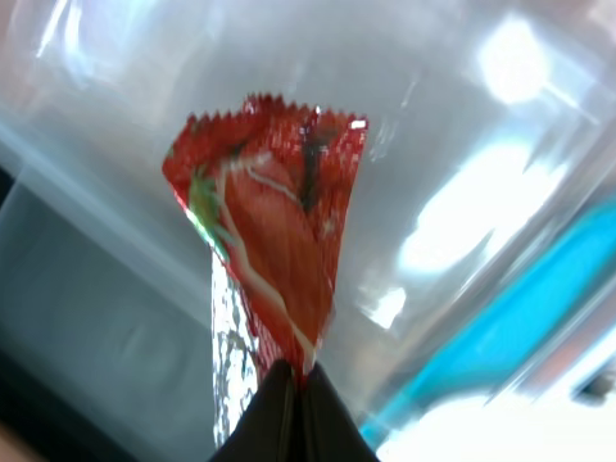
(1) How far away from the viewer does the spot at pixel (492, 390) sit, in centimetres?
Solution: 23.8
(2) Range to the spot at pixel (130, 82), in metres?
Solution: 0.250
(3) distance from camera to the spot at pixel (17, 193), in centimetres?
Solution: 27.1
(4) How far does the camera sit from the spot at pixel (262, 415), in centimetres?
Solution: 6.7
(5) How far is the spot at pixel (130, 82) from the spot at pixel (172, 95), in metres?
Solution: 0.029
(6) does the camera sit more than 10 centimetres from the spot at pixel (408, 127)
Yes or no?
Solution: yes
